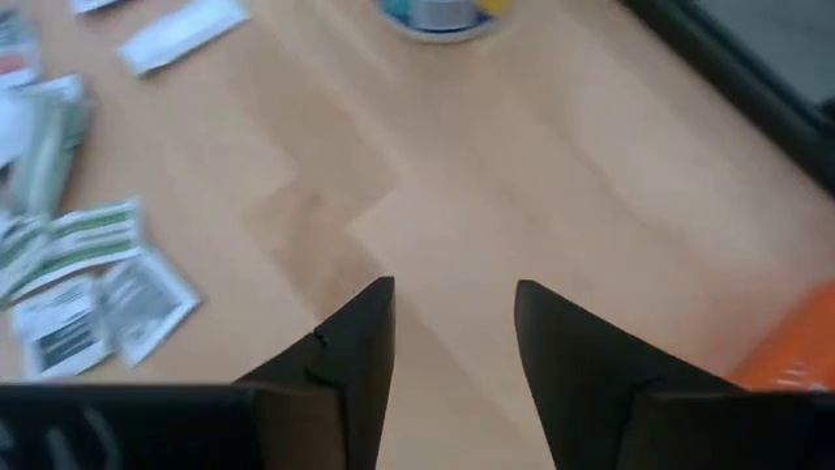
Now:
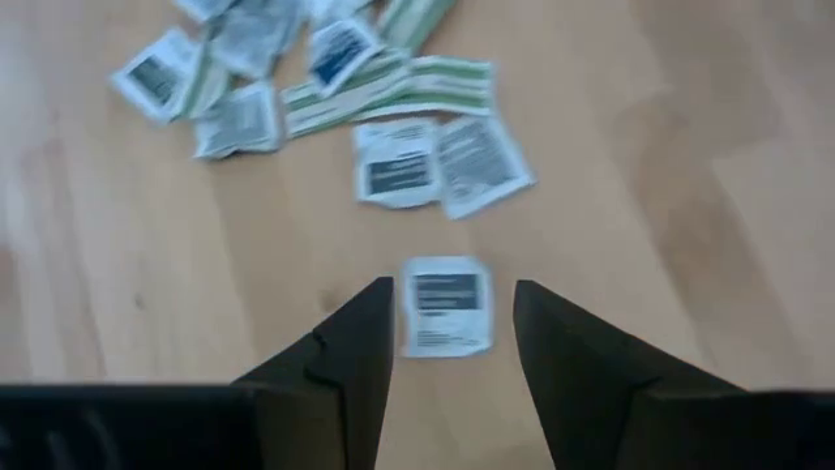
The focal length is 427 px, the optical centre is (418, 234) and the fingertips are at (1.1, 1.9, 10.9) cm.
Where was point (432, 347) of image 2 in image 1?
out of view
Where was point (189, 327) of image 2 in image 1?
out of view
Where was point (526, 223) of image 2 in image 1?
[204, 342]
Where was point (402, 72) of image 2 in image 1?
[42, 240]
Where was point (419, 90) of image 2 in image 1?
[63, 253]
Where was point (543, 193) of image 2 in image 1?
[212, 308]
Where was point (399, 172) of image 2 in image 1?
[67, 339]
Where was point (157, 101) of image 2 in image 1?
out of view
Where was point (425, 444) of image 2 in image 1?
out of view
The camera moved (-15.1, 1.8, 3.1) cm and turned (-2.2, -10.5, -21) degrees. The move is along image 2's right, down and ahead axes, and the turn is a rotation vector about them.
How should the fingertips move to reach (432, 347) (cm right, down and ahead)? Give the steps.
Same point in image 1: out of view, so can't triangulate
Depth ≈ 23.4 cm
Right of the camera = (x - centre x) * depth / focal length = (432 - 418) * 23.4 / 427 = 0.8 cm
Down from the camera = (y - centre y) * depth / focal length = (347 - 234) * 23.4 / 427 = 6.2 cm
Offset = (right, down, depth) - fingertips = (0.8, 6.2, 23.4) - (1.1, 1.9, 10.9) = (-0.3, 4.3, 12.5) cm
Would the fingertips close on that exact spot? no
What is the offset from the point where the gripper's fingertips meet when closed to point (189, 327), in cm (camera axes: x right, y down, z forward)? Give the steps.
Same point in image 1: out of view, so can't triangulate
Depth ≈ 25.1 cm
Right of the camera = (x - centre x) * depth / focal length = (189 - 418) * 25.1 / 427 = -13.5 cm
Down from the camera = (y - centre y) * depth / focal length = (327 - 234) * 25.1 / 427 = 5.5 cm
Offset = (right, down, depth) - fingertips = (-13.5, 5.5, 25.1) - (1.1, 1.9, 10.9) = (-14.6, 3.6, 14.2) cm
Would the fingertips close on that exact spot? no
